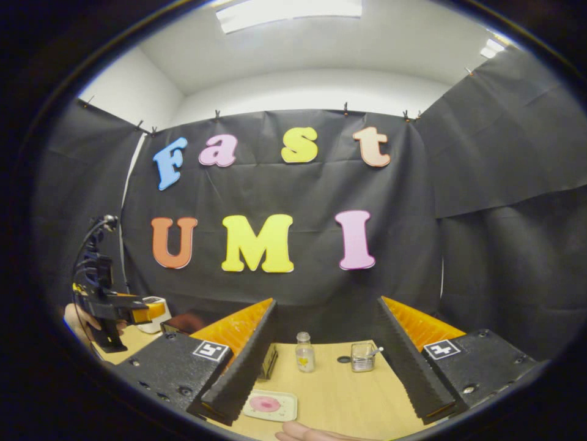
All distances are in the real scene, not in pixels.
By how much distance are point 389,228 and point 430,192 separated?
30.7cm

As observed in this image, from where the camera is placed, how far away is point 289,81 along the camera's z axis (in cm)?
115.3

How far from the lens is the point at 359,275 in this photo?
808 millimetres

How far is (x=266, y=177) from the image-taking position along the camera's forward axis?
96.4cm

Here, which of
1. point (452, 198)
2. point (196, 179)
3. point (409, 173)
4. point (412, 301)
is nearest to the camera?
point (452, 198)

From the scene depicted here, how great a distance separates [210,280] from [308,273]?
0.495 meters

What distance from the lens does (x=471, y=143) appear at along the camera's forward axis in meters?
0.485

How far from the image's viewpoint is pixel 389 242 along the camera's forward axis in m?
0.828

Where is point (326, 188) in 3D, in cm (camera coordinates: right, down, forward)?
(15.4, -17.2, 91.6)

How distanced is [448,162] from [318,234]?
73.6cm

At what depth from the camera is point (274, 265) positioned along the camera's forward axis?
34.43 inches

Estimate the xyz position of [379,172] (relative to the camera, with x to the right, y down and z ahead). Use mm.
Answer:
(428, -282, 896)

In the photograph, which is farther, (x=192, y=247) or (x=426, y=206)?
(x=192, y=247)

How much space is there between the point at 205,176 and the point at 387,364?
128.4cm

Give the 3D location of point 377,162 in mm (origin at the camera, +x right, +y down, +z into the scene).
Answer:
(422, -347, 898)

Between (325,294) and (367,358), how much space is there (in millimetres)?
390

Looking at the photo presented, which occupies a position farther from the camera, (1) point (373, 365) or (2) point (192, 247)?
(2) point (192, 247)

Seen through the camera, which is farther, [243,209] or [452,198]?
[243,209]

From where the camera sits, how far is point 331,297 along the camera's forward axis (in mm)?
804

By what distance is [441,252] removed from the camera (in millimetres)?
708

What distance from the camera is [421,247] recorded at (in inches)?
30.04

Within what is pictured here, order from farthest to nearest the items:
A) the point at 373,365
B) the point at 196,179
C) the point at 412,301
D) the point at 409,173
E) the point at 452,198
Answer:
1. the point at 196,179
2. the point at 409,173
3. the point at 412,301
4. the point at 452,198
5. the point at 373,365

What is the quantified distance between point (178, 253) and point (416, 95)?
6.491 feet
